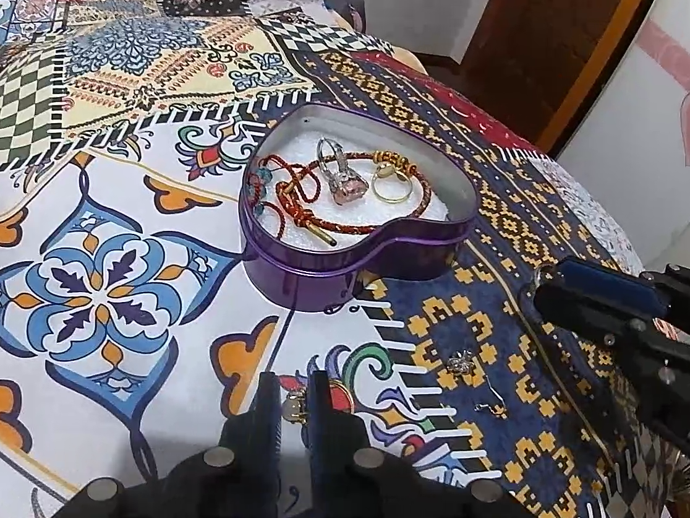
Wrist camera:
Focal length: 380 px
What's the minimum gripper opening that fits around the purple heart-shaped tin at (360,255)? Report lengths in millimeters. ~88 millimeters.
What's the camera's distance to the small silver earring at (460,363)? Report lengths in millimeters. ~141 millimeters.
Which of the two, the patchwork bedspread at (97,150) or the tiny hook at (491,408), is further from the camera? The patchwork bedspread.
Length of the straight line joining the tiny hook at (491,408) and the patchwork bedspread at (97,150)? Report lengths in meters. ~0.230 meters.
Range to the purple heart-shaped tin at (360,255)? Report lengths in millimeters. ~129 millimeters.
